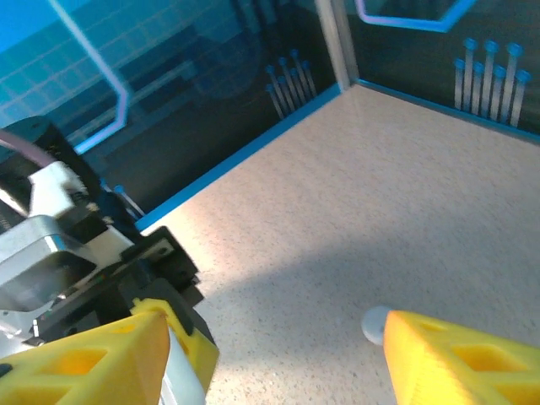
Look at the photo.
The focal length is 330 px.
Operator: Quick one: depth of point (321, 41) in centimeters? Digits only.
Robot: 81.7
Operator: How far away does point (220, 154) sit from the point where this was shot in centimeters? Digits only.
Robot: 83.8
Operator: Assess if point (496, 257) is at a larger distance from the camera than point (229, 132).
Robot: nope
Operator: The closed white pebble case at (373, 324) and point (200, 231): how much farther off is the second one in centimeters? Digits only.
Robot: 27.0
Operator: Which one is more in the foreground, point (306, 298) or point (217, 36)?
Robot: point (306, 298)
